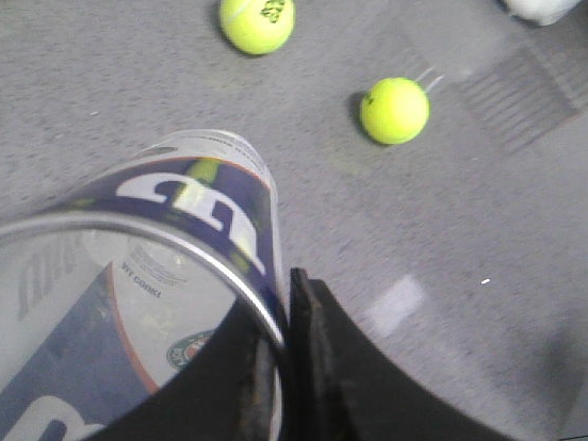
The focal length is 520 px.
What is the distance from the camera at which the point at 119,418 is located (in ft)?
0.220

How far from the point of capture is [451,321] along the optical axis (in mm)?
484

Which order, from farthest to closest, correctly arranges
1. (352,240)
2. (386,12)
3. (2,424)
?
(386,12) → (352,240) → (2,424)

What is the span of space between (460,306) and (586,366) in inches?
7.27

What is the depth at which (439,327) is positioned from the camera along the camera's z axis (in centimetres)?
47.1

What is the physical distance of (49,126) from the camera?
0.338 metres

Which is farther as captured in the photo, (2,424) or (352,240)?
(352,240)

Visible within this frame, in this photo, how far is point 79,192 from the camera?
11.8 cm

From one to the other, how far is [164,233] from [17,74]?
30.9 cm

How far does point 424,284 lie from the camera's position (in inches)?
19.09

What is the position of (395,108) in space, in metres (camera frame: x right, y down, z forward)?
(0.096, -0.106, 0.493)

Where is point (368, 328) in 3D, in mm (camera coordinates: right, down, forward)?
(58, 85, 422)

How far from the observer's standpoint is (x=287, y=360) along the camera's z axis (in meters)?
0.102

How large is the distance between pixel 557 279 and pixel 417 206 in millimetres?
216

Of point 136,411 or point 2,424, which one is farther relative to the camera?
point 2,424

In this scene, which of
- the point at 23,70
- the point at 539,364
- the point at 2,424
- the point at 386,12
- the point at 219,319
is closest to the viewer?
the point at 2,424

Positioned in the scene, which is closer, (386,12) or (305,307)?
(305,307)

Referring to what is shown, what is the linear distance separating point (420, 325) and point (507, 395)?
0.350 feet

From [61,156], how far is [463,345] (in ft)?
1.202

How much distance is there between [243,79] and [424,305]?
25.6 cm

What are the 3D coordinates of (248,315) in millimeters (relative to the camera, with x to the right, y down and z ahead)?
(-8, 17, 96)

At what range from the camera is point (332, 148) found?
49.4 cm

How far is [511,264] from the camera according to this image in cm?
58.3
